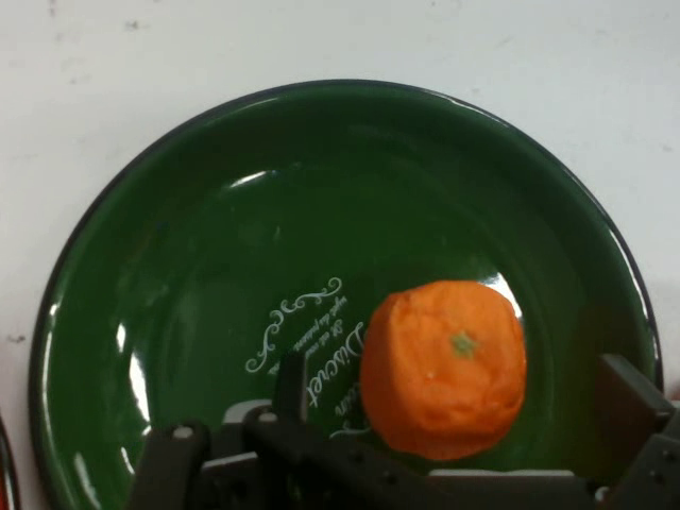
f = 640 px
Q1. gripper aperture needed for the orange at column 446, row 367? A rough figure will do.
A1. That'd be about 2 inches.

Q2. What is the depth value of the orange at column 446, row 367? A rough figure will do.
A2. It's about 9 inches away.

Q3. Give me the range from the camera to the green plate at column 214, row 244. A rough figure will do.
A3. It's 11 inches away.

